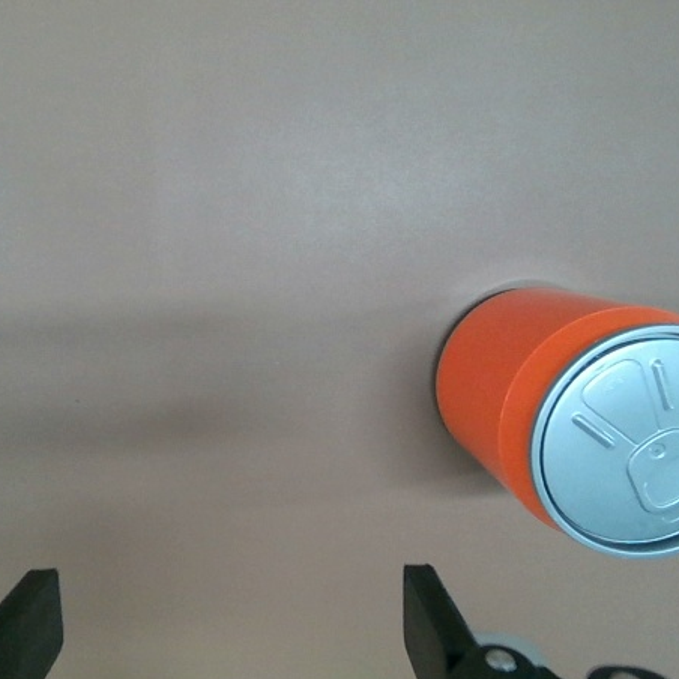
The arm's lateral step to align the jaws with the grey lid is 10.2 inches right.
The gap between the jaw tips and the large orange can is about 12.5 inches.
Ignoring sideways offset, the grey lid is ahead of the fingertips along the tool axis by 8.6 inches.
